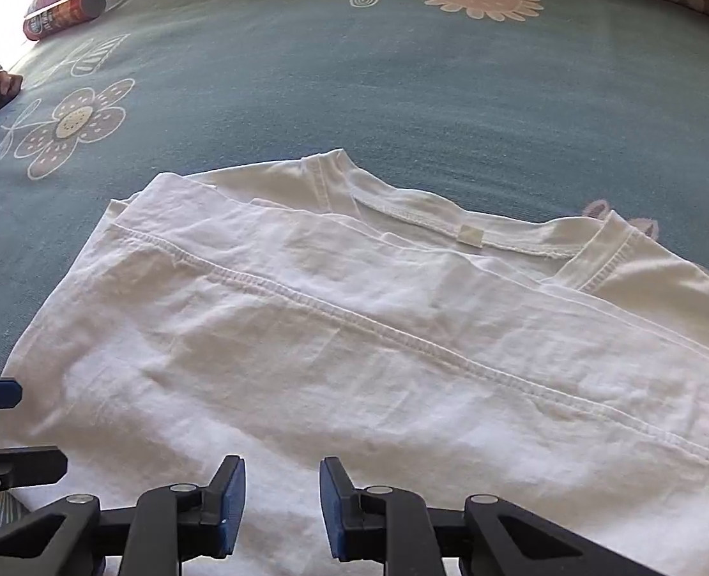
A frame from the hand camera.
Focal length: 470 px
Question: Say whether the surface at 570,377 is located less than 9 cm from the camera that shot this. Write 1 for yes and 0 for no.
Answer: 0

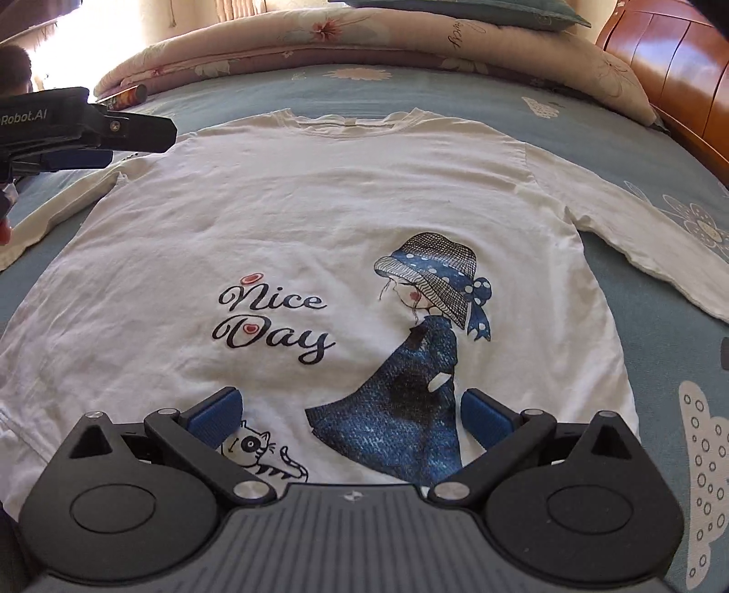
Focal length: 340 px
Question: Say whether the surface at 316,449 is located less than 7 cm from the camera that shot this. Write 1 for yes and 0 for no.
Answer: 0

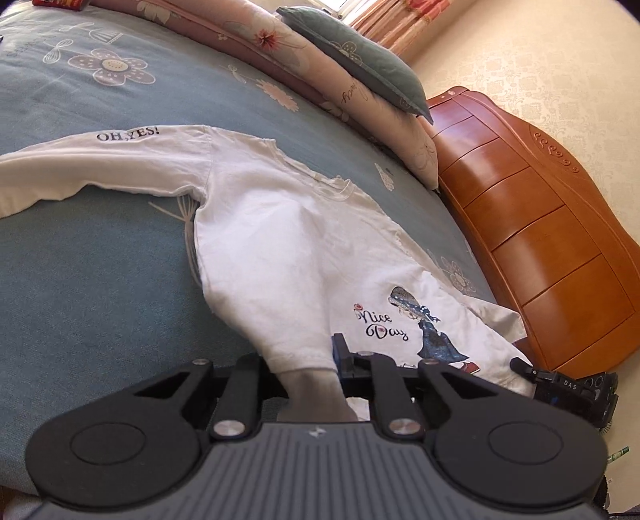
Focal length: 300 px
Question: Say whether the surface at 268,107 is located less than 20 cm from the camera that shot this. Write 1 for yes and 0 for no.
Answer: 0

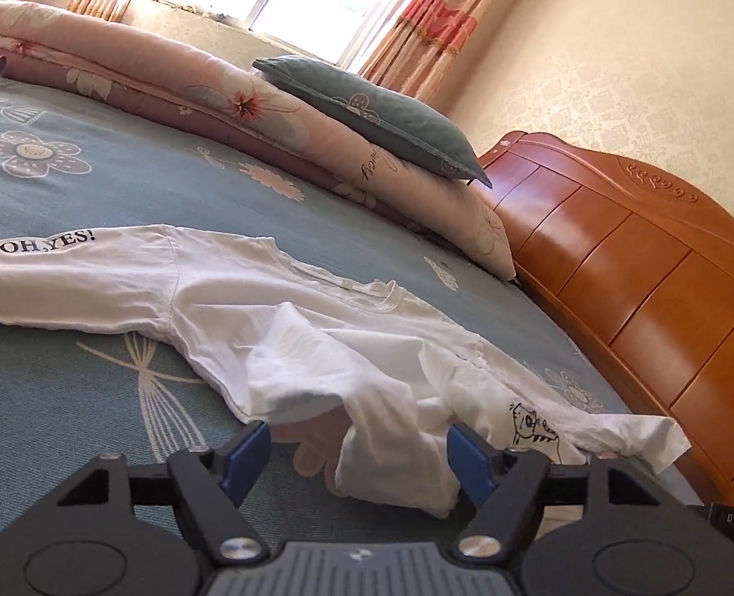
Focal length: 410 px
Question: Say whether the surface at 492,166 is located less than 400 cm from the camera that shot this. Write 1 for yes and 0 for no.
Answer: 1

